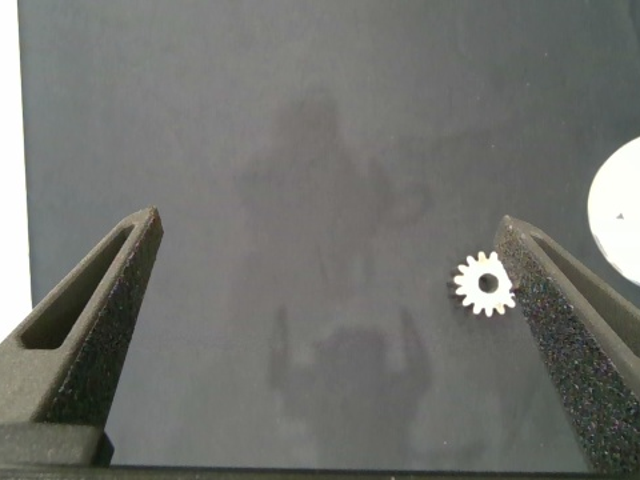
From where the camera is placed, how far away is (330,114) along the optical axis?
414 millimetres

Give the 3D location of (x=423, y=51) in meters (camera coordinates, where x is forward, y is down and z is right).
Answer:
(0.419, -0.181, 0.098)

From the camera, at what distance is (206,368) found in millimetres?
382

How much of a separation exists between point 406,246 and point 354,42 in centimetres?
20.7

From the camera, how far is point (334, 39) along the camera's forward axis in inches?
16.83

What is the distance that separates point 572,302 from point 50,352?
0.10m

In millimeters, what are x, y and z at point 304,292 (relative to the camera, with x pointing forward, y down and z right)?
(387, 47, -14)

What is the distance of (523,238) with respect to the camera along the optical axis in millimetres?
114

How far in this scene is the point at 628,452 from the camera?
0.252 feet

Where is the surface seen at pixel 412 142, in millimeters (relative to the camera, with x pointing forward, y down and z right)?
(404, -90, 85)

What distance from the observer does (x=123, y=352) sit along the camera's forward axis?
0.308 feet

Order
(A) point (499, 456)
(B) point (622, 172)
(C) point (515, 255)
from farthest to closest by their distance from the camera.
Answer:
(B) point (622, 172) → (A) point (499, 456) → (C) point (515, 255)

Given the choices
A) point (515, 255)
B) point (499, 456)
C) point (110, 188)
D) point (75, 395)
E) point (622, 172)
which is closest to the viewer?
point (75, 395)

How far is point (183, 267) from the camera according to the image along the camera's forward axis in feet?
1.31

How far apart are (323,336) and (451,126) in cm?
22.4

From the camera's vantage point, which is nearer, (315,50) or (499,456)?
(499,456)

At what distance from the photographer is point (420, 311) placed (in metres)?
0.38

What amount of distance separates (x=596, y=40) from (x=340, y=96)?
0.780 feet

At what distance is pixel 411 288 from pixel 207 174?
0.22 metres

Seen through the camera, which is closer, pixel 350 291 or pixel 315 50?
pixel 350 291

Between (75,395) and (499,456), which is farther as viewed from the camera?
(499,456)

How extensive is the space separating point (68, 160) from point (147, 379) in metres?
0.23

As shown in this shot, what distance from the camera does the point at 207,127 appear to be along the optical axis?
0.42m
